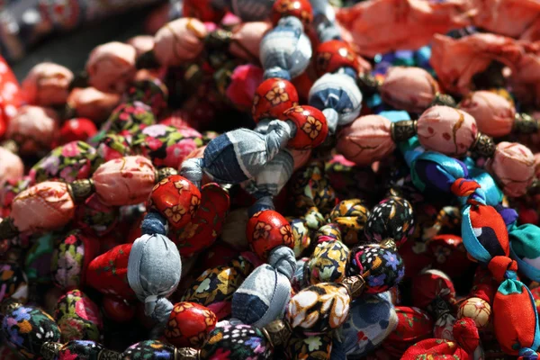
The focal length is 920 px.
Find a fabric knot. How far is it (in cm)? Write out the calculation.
Position in the image: (466, 334)
Edges: (461, 319), (472, 352)
Apparent span = √((472 − 461)² + (352 − 319)²) = 35 px
Actual span ≈ 1.0 cm
Distance from the camera = focal length × actual span ÷ apparent span = 920 × 1.0 ÷ 35 = 26.3 cm
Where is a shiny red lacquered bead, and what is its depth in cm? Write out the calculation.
Position in the image: (175, 200)
Edges: (157, 183), (193, 216)
Apparent span = √((193 − 157)² + (216 − 183)²) = 49 px
Actual span ≈ 1.5 cm
Distance from the camera = focal length × actual span ÷ apparent span = 920 × 1.5 ÷ 49 = 28.2 cm
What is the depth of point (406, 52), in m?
0.380
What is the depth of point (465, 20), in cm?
36.4
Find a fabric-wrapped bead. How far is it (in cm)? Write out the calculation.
Position in the image: (166, 144)
Edges: (132, 144), (202, 144)
Apparent span = 202 − 132 = 70 px
Actual span ≈ 2.4 cm
Distance from the camera = focal length × actual span ÷ apparent span = 920 × 2.4 ÷ 70 = 31.5 cm
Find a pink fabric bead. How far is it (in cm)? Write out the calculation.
Position in the image: (42, 207)
Edges: (11, 217), (72, 199)
Apparent span = √((72 − 11)² + (217 − 199)²) = 64 px
Actual span ≈ 2.1 cm
Distance from the camera = focal length × actual span ÷ apparent span = 920 × 2.1 ÷ 64 = 30.2 cm
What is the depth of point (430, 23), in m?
0.374
